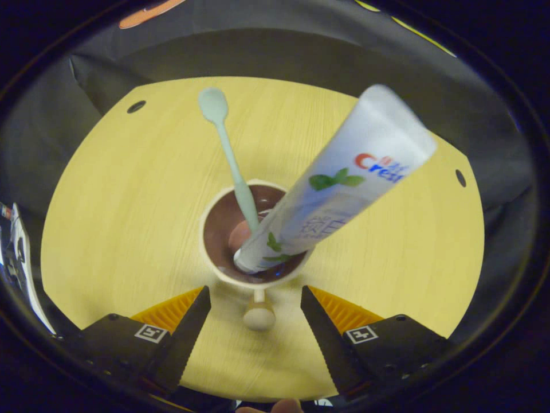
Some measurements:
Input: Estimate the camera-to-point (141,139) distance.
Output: 26.4 centimetres.
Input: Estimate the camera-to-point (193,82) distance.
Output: 33.1 centimetres.
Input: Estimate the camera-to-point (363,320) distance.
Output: 8.2 centimetres.
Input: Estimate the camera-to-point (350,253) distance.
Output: 23.3 centimetres.
